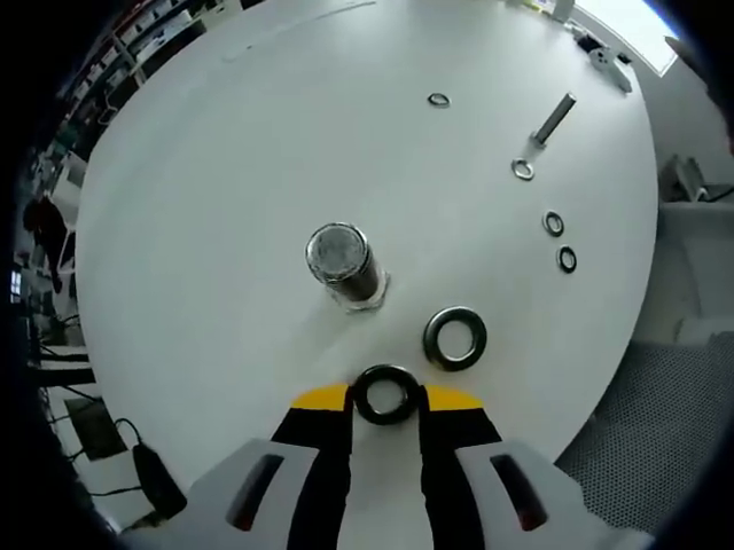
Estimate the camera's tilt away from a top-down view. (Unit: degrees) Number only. 11
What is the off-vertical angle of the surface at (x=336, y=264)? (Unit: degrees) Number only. 85
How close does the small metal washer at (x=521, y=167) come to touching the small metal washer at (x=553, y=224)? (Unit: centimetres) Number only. 2.8
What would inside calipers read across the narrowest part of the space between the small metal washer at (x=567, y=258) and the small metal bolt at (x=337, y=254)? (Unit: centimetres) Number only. 11.9
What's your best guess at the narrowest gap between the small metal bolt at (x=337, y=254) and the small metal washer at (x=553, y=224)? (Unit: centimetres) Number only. 11.8
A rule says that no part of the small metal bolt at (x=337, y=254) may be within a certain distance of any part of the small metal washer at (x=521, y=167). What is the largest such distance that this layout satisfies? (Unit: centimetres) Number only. 12.5
